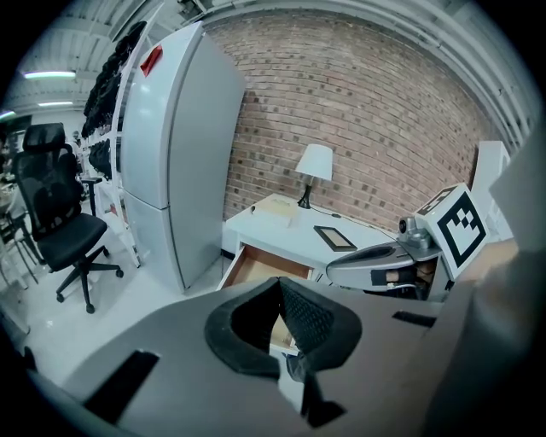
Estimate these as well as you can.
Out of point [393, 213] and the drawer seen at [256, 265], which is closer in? drawer seen at [256, 265]
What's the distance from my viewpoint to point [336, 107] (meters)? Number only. 0.639
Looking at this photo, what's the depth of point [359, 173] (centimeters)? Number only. 75.2
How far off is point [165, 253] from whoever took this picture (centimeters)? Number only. 56.4
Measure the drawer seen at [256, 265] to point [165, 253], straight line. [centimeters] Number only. 51.6
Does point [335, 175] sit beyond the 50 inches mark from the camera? No.
